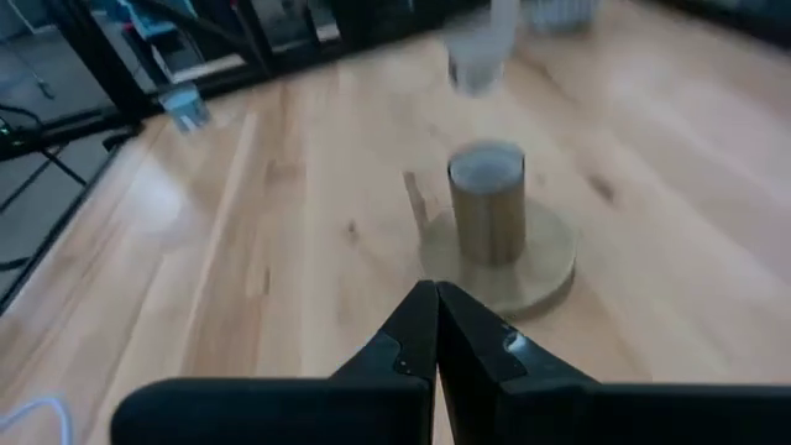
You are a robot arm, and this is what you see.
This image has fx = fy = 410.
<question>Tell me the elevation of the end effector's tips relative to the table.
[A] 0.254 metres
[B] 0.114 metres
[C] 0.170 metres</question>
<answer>B</answer>
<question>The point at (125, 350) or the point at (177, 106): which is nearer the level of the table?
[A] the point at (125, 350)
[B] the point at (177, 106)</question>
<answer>A</answer>
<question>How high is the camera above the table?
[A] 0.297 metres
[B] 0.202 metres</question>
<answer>B</answer>
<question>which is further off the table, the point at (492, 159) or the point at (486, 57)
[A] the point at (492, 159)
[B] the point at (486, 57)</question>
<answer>B</answer>
